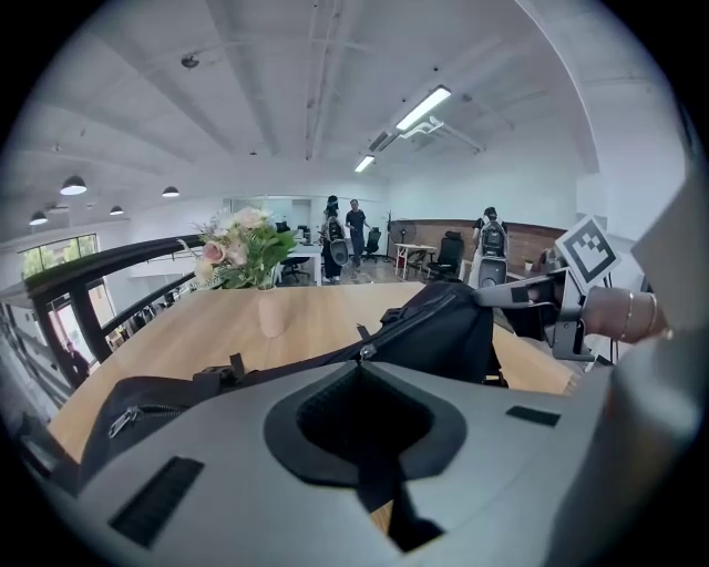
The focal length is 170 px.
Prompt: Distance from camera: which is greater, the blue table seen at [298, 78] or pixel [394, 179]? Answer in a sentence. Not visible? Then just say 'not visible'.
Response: not visible

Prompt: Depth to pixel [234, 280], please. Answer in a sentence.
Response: The camera sees pixel [234, 280] at a depth of 0.28 m.

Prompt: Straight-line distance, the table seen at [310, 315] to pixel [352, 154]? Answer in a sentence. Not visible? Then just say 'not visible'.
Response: Between the table seen at [310, 315] and pixel [352, 154], the distance is 5.42 m.

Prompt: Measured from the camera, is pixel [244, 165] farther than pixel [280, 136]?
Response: yes

